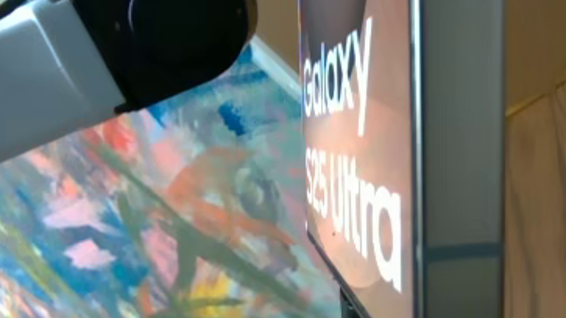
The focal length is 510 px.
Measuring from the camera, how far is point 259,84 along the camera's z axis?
837mm

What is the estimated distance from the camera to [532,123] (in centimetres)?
62.8

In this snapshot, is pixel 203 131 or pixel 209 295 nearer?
pixel 203 131

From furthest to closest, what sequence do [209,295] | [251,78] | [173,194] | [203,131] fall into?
[209,295] → [173,194] → [203,131] → [251,78]

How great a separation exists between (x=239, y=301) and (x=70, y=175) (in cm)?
46.1

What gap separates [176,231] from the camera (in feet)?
3.70

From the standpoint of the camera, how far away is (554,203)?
1.602 feet

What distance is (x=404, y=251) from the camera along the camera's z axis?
4.4 cm

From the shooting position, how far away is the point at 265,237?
3.431ft

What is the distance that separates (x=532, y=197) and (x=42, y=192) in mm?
1054

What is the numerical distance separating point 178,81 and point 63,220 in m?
1.14

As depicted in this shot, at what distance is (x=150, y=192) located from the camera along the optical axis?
1083 mm

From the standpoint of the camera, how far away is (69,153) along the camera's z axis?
3.592ft

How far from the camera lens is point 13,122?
233 millimetres

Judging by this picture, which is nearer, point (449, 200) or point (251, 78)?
point (449, 200)

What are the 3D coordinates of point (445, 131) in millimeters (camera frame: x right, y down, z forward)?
(13, -2, 40)

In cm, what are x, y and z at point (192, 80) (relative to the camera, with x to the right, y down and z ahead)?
(-3.7, -3.3, 21.9)

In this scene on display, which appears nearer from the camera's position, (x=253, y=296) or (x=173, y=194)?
(x=173, y=194)

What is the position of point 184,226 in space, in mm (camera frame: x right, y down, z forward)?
(-204, 145, 1112)

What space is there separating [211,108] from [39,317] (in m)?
1.05

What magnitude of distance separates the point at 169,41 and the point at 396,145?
0.594 feet

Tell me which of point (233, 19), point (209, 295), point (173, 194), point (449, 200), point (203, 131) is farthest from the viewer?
point (209, 295)

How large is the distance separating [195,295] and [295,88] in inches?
26.36
